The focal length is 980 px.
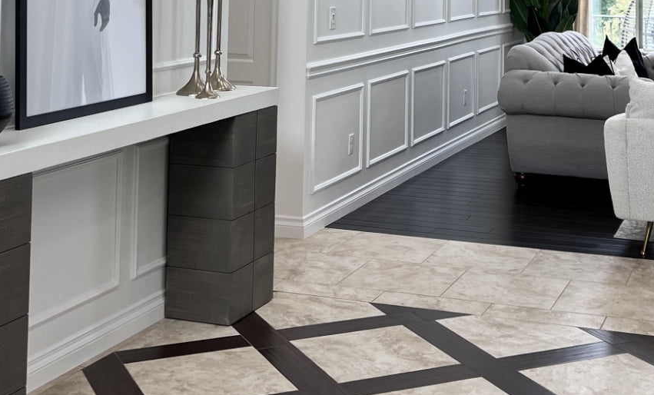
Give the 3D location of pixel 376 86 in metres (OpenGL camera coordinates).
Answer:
(0.32, 0.70, -6.15)

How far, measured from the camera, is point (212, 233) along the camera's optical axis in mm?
3769

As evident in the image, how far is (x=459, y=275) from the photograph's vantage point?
4533 millimetres

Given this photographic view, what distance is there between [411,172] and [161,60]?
3.42 metres

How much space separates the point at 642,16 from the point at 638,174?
5765 mm

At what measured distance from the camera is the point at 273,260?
417 cm

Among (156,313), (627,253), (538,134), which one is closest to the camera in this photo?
(156,313)

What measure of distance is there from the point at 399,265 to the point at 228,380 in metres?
1.61

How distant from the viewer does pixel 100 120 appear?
298 cm

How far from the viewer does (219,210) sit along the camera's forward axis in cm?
374

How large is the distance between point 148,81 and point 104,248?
61 cm

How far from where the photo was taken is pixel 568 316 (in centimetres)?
396

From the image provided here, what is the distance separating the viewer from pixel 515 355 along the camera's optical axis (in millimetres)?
3534

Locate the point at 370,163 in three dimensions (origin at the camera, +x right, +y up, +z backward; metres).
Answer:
(0.28, 0.22, -6.13)

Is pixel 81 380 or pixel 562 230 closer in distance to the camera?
pixel 81 380

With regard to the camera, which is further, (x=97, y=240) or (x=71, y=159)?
(x=97, y=240)

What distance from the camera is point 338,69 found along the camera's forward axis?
5491 mm

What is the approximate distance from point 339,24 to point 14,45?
295cm

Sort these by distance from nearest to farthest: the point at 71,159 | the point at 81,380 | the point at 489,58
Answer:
the point at 71,159 < the point at 81,380 < the point at 489,58

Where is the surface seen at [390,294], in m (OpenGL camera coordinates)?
(0.27, -0.42, -4.25)

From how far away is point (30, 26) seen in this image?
2.78m

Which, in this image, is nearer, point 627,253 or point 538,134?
point 627,253

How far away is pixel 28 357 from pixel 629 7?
27.7 feet
